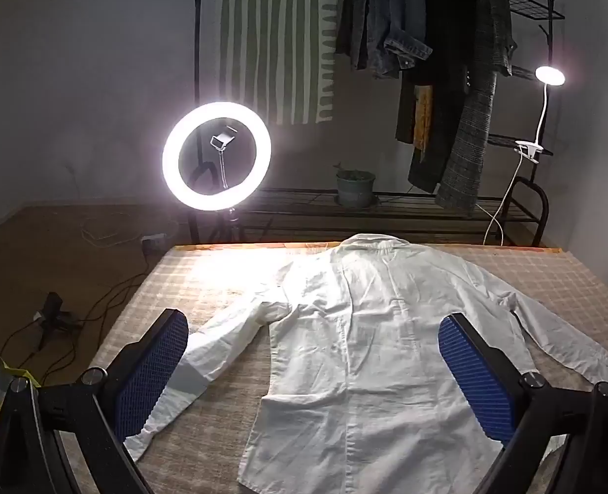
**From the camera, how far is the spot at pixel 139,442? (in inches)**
Around 12.5 inches.

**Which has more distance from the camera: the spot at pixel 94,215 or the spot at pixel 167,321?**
The spot at pixel 94,215.

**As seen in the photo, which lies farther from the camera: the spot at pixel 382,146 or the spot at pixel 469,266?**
The spot at pixel 382,146.

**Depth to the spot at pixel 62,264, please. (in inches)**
Around 46.3 inches.

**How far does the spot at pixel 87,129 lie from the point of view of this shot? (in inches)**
Around 57.2 inches.

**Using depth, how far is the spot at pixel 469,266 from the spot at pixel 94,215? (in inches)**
Around 78.9 inches.

